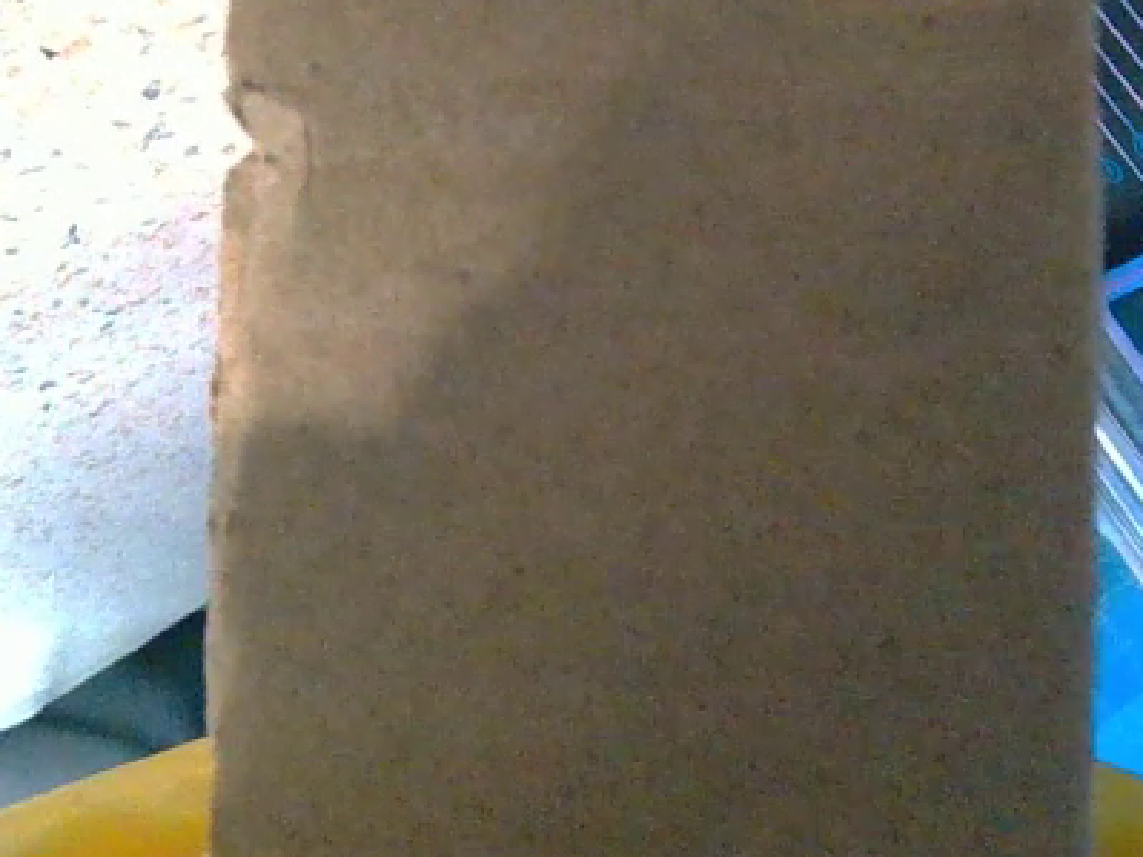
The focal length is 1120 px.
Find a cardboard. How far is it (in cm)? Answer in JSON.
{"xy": [648, 382], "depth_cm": 5.0}
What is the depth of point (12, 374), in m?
0.200
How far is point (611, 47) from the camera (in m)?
0.050
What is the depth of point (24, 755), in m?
0.705
